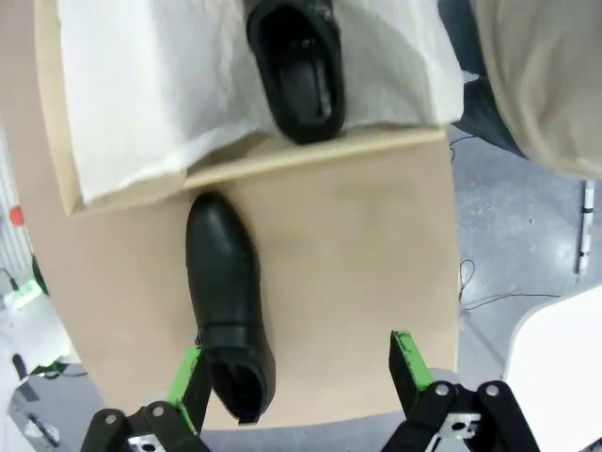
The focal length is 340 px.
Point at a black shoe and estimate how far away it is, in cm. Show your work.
Pixel: (222, 263)
Edge pixels: (195, 313), (261, 303)
Size in the image = sqrt((261 - 195)^2 + (313 - 303)^2) = 67 px
Physical size: about 7.5 cm
Distance from the camera = focal length * physical size / size in the image = 340 * 7.5 / 67 = 38.1 cm
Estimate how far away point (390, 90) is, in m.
0.292
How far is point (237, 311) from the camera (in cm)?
34.2
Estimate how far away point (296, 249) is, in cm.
39.6
